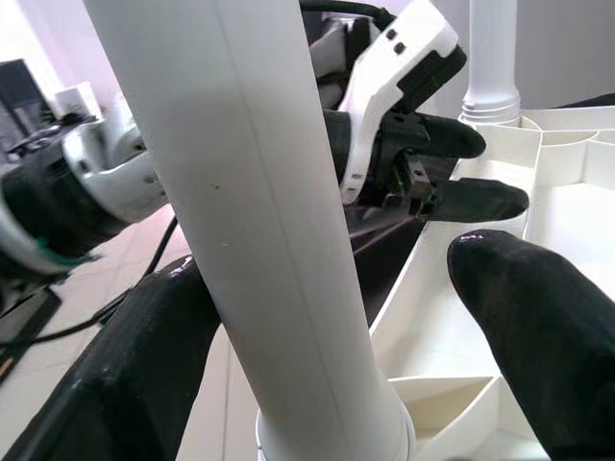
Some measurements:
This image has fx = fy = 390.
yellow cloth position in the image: No yellow cloth in view.
